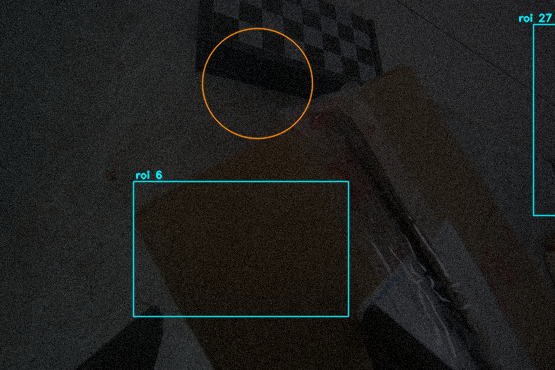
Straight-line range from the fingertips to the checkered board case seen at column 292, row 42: 10.9 inches.
